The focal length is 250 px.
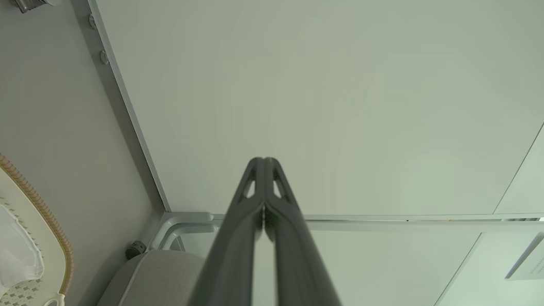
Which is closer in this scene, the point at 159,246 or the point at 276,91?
the point at 276,91

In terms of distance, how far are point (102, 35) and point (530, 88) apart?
107.0 cm

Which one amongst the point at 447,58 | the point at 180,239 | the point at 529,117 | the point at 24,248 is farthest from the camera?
the point at 180,239

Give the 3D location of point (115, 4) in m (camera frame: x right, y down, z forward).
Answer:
(-0.362, -0.346, 0.550)

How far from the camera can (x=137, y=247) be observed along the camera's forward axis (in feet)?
2.571

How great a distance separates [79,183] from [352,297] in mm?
1214

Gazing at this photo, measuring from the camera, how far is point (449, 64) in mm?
602

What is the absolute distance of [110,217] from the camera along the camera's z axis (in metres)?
0.712

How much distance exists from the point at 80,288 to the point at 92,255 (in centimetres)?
8.1

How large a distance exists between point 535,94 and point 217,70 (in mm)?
797

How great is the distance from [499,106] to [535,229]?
567 mm

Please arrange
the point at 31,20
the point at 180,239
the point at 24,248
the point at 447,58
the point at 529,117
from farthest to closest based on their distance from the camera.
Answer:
the point at 180,239, the point at 529,117, the point at 447,58, the point at 31,20, the point at 24,248

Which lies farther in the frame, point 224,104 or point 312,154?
point 312,154

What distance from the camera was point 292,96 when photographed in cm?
67.4

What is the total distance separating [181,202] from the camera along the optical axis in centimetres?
91.0

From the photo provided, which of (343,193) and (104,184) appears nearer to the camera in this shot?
(104,184)

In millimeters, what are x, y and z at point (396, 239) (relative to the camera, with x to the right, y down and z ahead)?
(460, 317, 948)

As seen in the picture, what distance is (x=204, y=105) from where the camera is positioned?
69.1 centimetres

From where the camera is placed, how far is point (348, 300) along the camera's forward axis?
120.3cm

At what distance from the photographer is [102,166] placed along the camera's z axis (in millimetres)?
679

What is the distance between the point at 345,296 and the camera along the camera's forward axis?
3.872ft

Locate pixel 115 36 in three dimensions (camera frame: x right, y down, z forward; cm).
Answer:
(-38.7, -28.9, 59.0)

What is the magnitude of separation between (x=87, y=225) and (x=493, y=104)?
1094 mm
